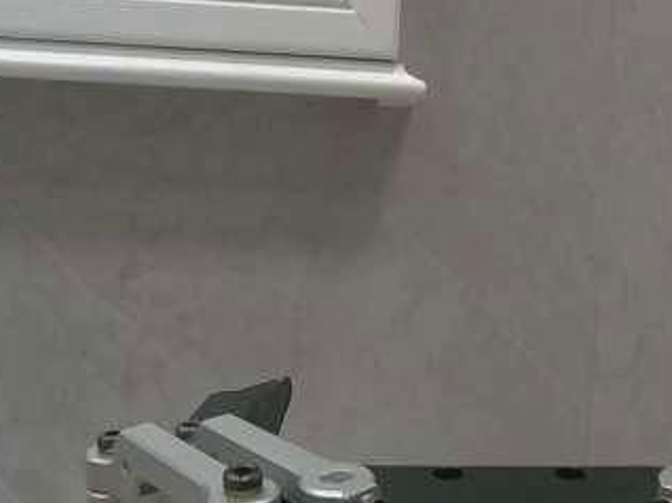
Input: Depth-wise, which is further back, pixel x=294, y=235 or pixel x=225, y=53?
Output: Pixel x=294, y=235
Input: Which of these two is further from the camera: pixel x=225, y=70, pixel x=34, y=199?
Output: Pixel x=34, y=199
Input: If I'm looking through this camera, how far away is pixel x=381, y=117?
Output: 65.6 centimetres
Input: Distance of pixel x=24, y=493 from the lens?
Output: 70.4 centimetres
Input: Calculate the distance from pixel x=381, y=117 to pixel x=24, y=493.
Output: 41.2 centimetres
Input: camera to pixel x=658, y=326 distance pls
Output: 66.5 centimetres
